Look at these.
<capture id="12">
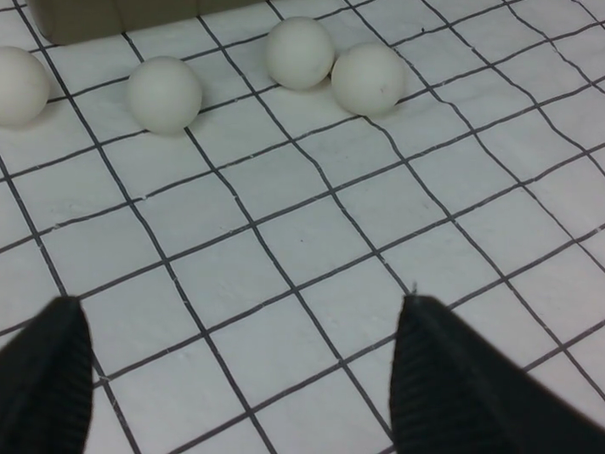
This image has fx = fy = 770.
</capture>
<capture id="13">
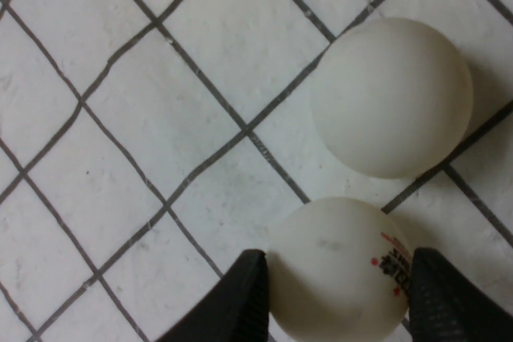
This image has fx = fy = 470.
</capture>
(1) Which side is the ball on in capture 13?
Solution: Right.
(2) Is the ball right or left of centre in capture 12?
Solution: Left.
